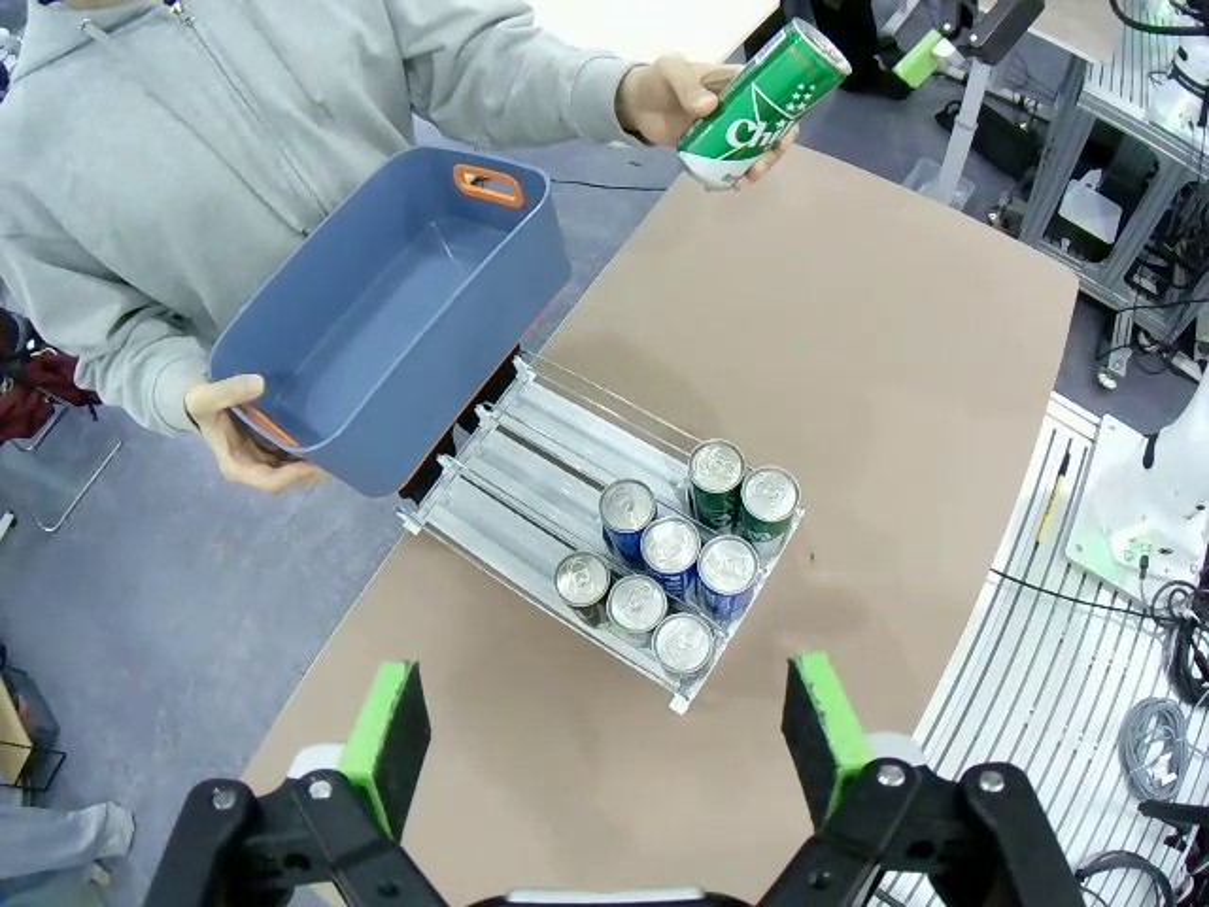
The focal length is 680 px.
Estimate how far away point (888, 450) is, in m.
0.732
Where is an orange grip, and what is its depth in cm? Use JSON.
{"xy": [467, 171], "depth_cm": 61.0}
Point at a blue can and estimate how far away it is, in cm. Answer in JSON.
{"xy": [669, 539], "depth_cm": 57.8}
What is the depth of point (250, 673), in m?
1.624
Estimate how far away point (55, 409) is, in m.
2.143
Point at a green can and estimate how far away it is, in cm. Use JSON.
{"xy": [769, 490], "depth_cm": 58.4}
